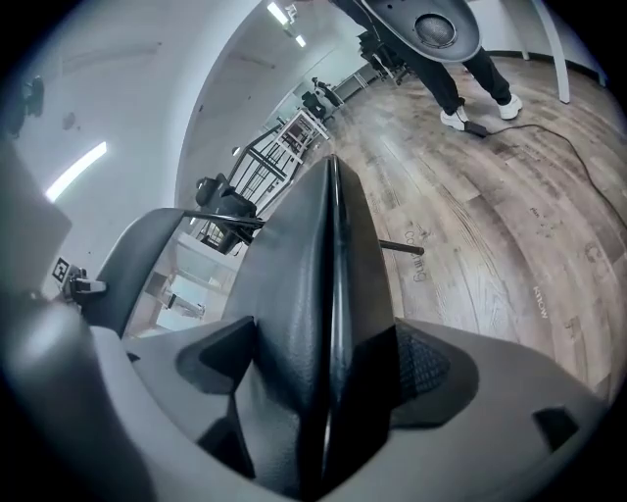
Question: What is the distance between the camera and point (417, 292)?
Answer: About 40 centimeters

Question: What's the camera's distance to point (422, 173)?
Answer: About 58 centimeters

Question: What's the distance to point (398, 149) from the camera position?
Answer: About 81 centimeters

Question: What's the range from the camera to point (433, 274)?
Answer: About 39 centimeters

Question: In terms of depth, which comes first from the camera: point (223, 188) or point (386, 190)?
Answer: Point (386, 190)

